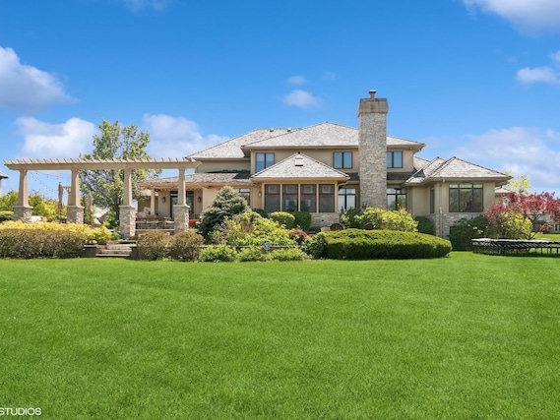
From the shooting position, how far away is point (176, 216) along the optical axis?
22371mm

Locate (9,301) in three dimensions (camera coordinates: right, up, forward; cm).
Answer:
(-498, -168, 813)

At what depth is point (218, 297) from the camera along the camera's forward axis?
876cm

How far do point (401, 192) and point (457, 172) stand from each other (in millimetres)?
4177

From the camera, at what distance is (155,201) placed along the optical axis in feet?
107

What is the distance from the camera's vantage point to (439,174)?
25968mm

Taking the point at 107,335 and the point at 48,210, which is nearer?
the point at 107,335

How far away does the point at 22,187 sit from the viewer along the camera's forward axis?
936 inches

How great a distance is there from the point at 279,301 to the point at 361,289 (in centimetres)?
219

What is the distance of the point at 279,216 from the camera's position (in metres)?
24.5

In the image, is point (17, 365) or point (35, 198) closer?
point (17, 365)

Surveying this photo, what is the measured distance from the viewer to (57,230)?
17.5 meters

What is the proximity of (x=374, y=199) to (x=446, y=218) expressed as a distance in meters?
4.34

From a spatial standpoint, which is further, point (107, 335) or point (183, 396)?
point (107, 335)

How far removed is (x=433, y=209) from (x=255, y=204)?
11028mm

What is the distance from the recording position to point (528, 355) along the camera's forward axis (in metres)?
5.70

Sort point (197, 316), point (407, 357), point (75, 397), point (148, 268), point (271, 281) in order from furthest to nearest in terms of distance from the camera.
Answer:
point (148, 268)
point (271, 281)
point (197, 316)
point (407, 357)
point (75, 397)

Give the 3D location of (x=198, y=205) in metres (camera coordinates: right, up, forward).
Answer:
(-5.67, 0.34, 30.84)

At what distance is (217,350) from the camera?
5754mm

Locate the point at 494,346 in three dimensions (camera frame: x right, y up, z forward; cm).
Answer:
(287, -183, 598)

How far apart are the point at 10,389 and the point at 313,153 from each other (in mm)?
27139

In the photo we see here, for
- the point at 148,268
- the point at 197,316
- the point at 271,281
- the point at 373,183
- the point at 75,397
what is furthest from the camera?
the point at 373,183

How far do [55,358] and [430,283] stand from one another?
8.13 metres
